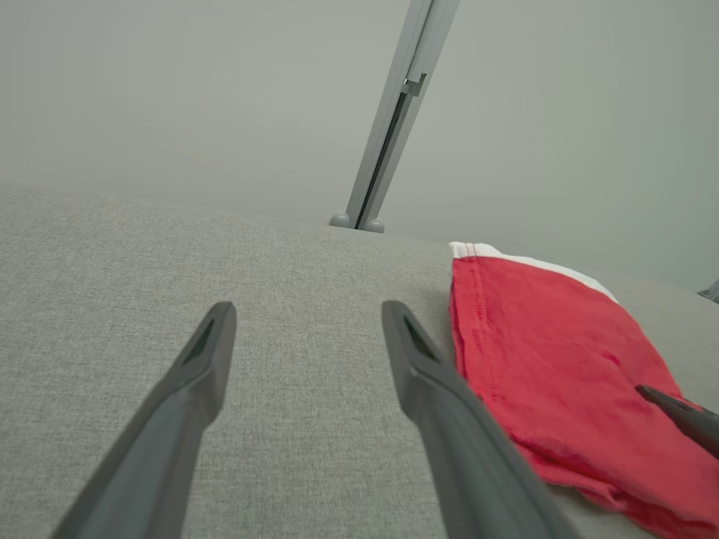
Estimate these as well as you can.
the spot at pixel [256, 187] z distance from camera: 65.9 cm
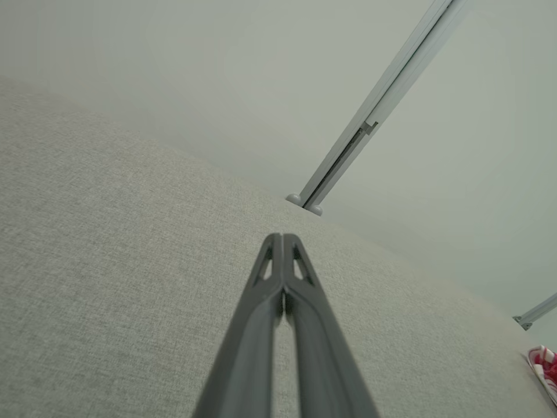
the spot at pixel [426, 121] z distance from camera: 67.6 cm
